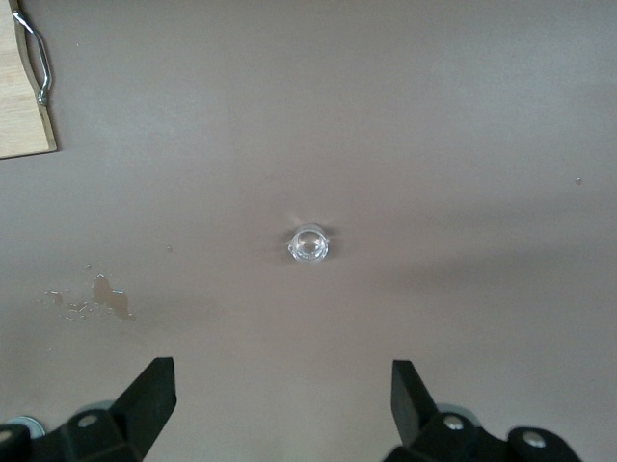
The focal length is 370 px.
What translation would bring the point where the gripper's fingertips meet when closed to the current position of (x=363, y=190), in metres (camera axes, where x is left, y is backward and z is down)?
(-0.086, -0.367, -0.120)

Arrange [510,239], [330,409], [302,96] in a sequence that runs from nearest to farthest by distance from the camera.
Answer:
[302,96], [510,239], [330,409]

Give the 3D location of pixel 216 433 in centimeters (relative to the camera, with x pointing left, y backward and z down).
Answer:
(15.9, -62.2, 33.9)

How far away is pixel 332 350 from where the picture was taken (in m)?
0.58

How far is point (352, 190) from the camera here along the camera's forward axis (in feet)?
1.74

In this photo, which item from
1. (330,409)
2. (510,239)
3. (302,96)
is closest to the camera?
(302,96)

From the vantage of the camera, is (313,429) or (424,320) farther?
(313,429)

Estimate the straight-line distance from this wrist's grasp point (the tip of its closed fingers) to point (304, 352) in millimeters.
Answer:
442

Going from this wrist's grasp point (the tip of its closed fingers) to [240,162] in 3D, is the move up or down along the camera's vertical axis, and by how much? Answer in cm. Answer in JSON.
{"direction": "up", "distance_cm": 15.9}

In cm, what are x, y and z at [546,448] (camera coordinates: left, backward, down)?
(-5.8, -9.1, 5.3)

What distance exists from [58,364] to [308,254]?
45.0cm

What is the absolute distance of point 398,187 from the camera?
528 mm

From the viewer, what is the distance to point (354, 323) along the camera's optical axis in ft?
1.88

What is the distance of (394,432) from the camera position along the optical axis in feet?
2.01

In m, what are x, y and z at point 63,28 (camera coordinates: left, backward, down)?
(0.332, -0.494, -0.274)

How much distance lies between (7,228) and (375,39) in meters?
0.60

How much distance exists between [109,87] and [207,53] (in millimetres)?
145

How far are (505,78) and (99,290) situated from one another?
66.2 centimetres

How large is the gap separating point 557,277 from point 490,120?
256 mm

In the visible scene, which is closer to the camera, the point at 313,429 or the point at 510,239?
the point at 510,239

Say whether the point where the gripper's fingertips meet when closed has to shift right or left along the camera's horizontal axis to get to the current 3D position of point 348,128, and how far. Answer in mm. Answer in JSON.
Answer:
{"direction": "right", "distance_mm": 62}

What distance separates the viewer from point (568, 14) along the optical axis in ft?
1.57

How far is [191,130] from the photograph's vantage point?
0.52 meters

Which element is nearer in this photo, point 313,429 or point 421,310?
point 421,310

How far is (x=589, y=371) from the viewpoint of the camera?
22.92 inches

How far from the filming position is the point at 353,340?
58.0 centimetres

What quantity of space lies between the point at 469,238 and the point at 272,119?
330 mm
